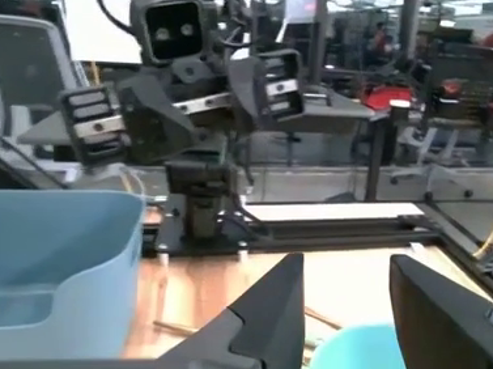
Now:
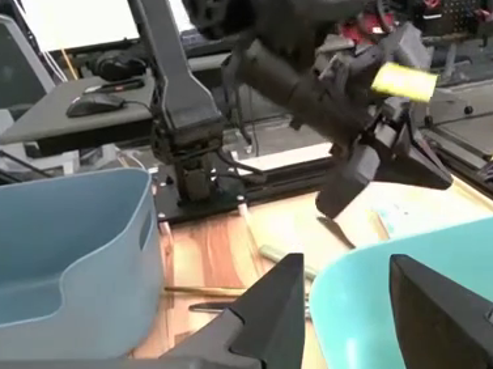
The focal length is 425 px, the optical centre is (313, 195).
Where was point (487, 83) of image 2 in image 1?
[490, 171]
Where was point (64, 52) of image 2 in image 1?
[94, 64]
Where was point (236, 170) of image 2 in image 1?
[242, 216]
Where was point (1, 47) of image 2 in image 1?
[35, 47]
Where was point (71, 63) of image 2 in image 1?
[98, 75]
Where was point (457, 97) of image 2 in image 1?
[459, 179]
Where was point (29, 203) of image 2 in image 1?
[41, 211]
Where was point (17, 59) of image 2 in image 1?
[48, 61]
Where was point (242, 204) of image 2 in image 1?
[243, 251]
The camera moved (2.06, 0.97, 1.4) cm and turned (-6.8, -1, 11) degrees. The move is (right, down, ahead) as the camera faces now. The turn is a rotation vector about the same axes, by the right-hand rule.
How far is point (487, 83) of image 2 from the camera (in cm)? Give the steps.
In image 1: (490, 171)
Lens distortion: small
Corrected for the turn = (490, 171) rotated by (6.8, 1, -11) degrees = (489, 85)
Shift in x = 489 - 487 = 2 px, too small to triangulate
Depth ≈ 352.2 cm
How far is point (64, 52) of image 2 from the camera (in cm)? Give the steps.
In image 1: (94, 64)
Lens distortion: small
Corrected for the turn = (94, 64) rotated by (6.8, 1, -11) degrees = (69, 54)
Shift in x = 69 - 64 = 5 px, too small to triangulate
Depth ≈ 266.2 cm
